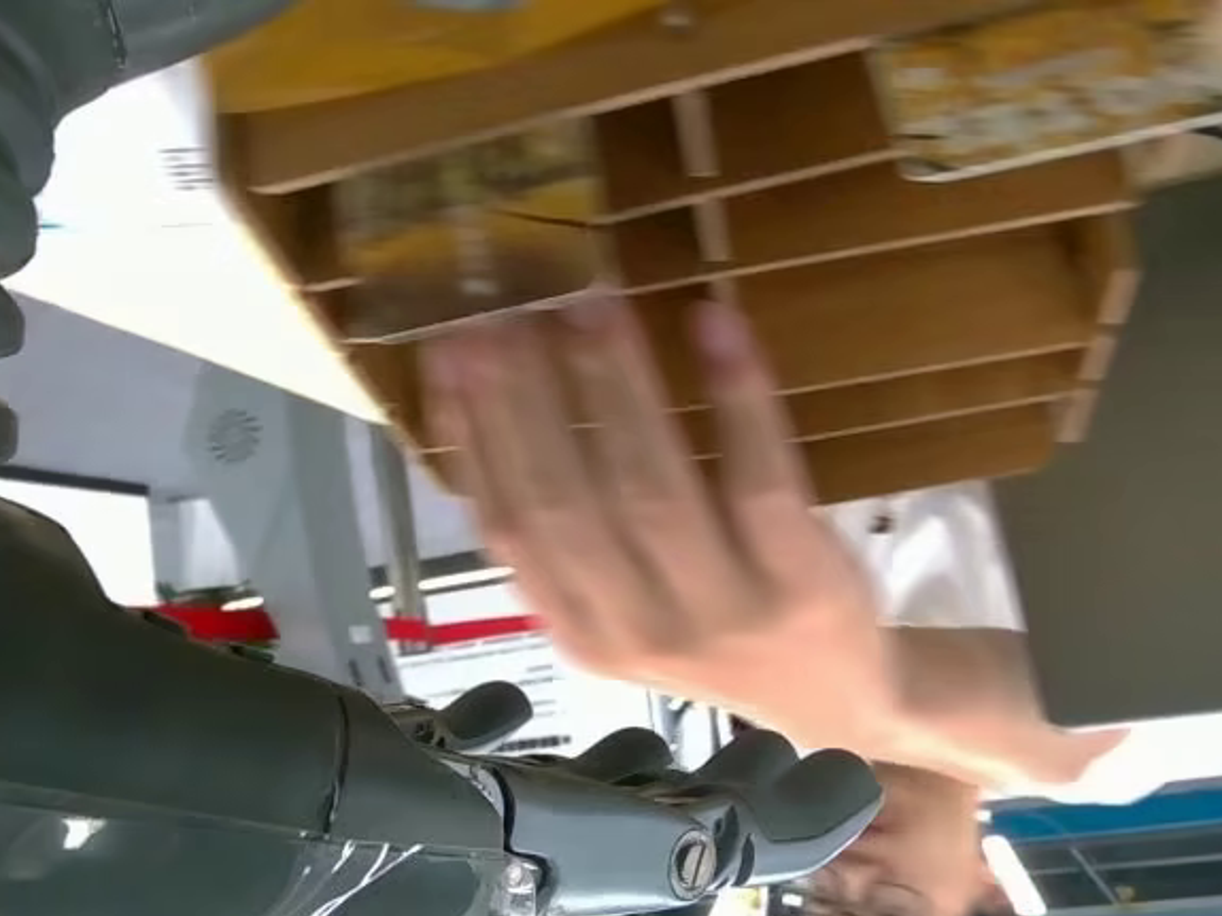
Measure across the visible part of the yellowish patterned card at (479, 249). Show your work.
Physical size ≈ 3.8 cm
Edges: (453, 150), (495, 310)
Size in the image = √((495 - 453)² + (310 - 150)²) = 165 px
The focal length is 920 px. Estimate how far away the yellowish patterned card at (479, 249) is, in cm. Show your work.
Depth = focal length × physical size / size in the image = 920 × 3.8 / 165 = 21.2 cm
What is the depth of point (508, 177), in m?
0.210
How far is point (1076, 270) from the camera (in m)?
0.276
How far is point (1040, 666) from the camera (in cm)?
35.9
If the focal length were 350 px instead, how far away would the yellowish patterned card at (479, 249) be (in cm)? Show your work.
Depth = focal length × physical size / size in the image = 350 × 3.8 / 165 = 8.1 cm
